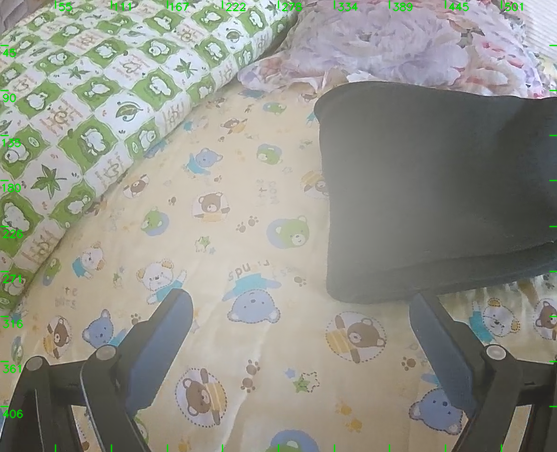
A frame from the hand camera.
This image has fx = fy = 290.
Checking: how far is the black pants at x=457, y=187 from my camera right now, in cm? about 12.7 cm
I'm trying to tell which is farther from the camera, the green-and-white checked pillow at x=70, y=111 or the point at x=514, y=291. the green-and-white checked pillow at x=70, y=111
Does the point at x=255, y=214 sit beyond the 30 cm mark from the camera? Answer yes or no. no
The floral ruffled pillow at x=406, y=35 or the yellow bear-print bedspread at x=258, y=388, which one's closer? the yellow bear-print bedspread
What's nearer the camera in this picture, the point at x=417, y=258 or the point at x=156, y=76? the point at x=417, y=258
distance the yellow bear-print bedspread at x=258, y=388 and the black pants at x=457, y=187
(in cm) about 14.1 cm
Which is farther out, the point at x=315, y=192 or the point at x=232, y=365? the point at x=315, y=192
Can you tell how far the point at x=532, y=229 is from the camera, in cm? about 11.0 cm
